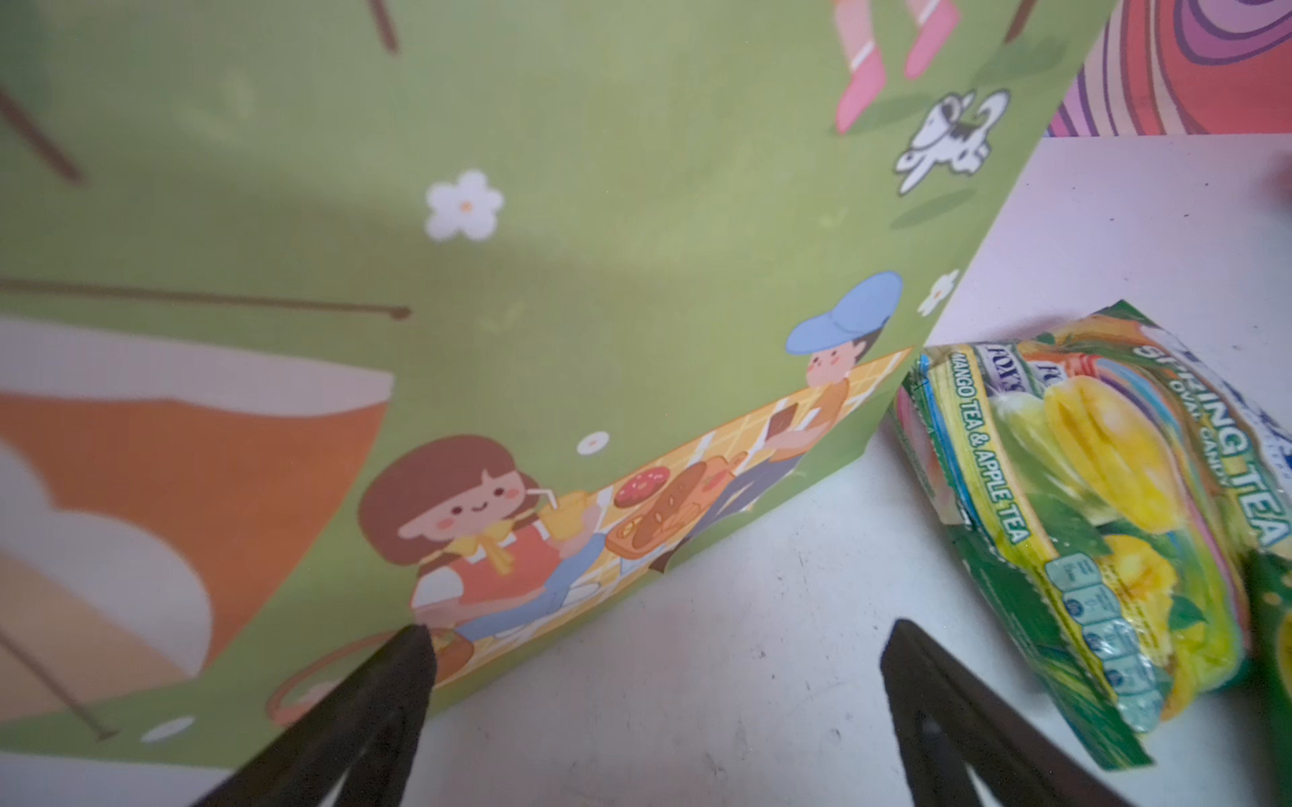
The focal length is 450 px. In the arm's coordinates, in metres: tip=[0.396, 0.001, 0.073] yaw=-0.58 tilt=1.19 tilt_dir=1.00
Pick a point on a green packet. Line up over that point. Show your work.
Green packet: pixel (1105, 472)
Where the gripper would land: (646, 711)
Error right in the picture ≈ 0.147 m
Error up in the picture ≈ 0.053 m
Picture right, in the arm's axes = (cos(yaw), sin(yaw)) = (cos(-0.58), sin(-0.58)) = (0.836, -0.548)
Picture up, in the arm's axes = (-sin(yaw), cos(yaw)) = (0.548, 0.836)
Move = error right × picture right + error up × picture up = 0.147 × (0.836, -0.548) + 0.053 × (0.548, 0.836) = (0.152, -0.036) m
New position = tip + move = (0.396, 0.001) + (0.152, -0.036) = (0.548, -0.035) m
Length of the move = √(0.152² + (-0.036)²) = 0.156 m
Lined up before the move (within 0.02 m)? 0.156 ≥ 0.02, so no
